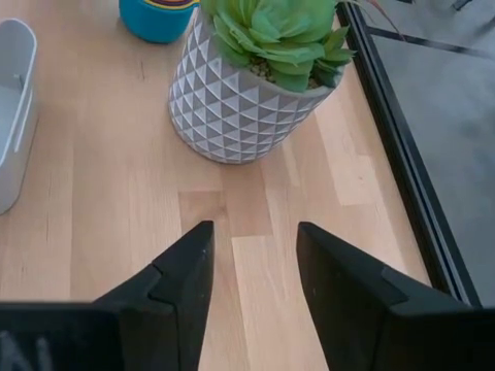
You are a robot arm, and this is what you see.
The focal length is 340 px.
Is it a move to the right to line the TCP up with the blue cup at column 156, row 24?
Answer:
Nope
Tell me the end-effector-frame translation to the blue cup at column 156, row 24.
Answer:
Left: 8.7 cm, up: 9.1 cm and forward: 29.9 cm
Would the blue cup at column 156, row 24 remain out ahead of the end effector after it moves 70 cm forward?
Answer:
Nope
